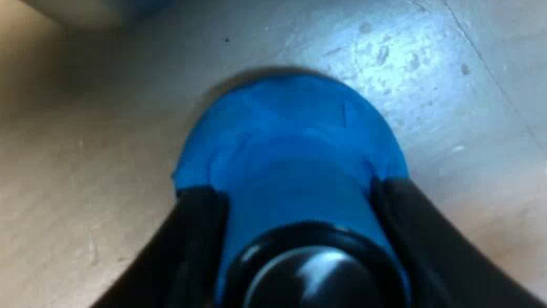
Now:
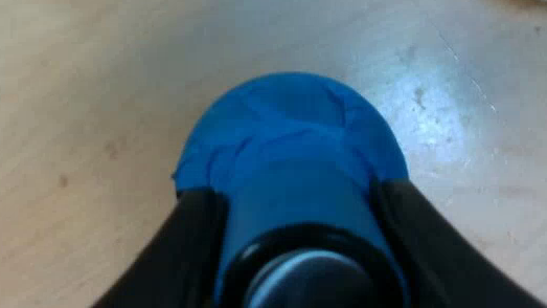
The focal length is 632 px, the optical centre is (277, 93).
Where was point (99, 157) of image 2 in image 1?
out of view
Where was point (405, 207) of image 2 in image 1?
on the gripper
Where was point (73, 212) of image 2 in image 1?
out of view
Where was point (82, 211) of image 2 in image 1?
out of view
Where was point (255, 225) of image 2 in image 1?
on the gripper
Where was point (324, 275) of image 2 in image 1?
moved
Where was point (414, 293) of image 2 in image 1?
on the gripper
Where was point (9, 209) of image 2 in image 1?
out of view
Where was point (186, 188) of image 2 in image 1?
on the gripper
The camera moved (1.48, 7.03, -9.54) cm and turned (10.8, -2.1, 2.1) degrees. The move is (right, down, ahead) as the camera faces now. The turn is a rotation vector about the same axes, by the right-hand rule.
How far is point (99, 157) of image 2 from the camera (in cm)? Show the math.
Same point in image 1: out of view, so can't triangulate
Depth by eye ~ 23.7 cm
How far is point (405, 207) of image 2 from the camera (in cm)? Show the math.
Same point in image 1: it moves with the camera, so can't triangulate
Depth by eye ~ 10.3 cm
